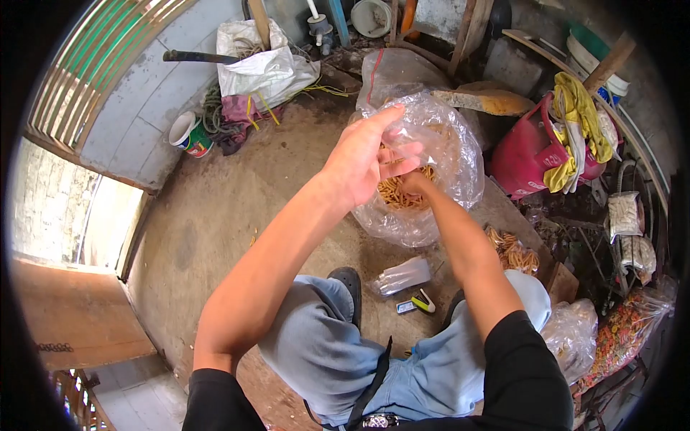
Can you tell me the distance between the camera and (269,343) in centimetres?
22.8

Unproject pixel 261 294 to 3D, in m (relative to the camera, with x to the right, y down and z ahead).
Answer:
(-0.087, 0.071, 0.202)

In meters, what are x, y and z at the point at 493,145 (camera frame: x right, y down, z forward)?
(0.559, -0.303, 0.674)

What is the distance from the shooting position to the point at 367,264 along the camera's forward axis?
2.329ft

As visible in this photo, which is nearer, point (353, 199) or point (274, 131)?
point (353, 199)

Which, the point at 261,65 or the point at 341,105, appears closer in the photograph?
the point at 261,65

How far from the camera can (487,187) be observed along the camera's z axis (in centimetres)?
68.3

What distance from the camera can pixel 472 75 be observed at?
735mm

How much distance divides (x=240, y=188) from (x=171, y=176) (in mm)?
546

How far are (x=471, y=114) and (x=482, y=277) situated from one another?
63.1cm

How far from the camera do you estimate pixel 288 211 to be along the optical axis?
0.211 meters

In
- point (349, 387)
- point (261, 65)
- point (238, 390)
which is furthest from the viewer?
point (261, 65)

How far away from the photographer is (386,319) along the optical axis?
26.61 inches

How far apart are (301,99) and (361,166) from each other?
2.705 ft

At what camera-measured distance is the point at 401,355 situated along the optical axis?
648mm

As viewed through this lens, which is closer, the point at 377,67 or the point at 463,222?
the point at 463,222

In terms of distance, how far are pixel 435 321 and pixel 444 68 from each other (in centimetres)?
97.2

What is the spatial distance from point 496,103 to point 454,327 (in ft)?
1.981

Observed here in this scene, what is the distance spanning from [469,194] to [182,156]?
4.300 feet

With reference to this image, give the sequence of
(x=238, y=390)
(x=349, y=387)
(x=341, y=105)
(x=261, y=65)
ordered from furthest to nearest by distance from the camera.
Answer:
(x=341, y=105), (x=261, y=65), (x=349, y=387), (x=238, y=390)

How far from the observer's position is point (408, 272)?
649 millimetres

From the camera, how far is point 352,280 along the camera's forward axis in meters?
0.647

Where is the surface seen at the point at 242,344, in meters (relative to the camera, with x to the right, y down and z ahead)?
(-0.118, 0.133, 0.197)
